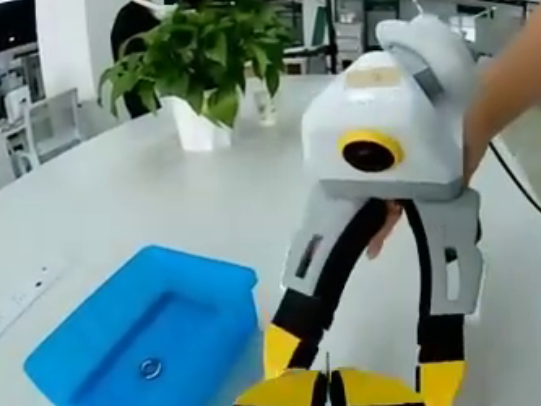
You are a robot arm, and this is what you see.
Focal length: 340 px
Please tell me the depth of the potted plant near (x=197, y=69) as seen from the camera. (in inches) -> Roughly 22.5 in.
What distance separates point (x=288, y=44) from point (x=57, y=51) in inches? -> Looks like 124.7 in.
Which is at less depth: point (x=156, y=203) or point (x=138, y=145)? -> Looks like point (x=156, y=203).
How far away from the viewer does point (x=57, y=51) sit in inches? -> About 103.6 in.
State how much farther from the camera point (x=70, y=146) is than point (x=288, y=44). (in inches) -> The gap is 62.6 in.
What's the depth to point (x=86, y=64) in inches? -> Maybe 100.1 in.
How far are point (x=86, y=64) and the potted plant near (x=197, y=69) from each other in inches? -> Straight line: 105.3 in.
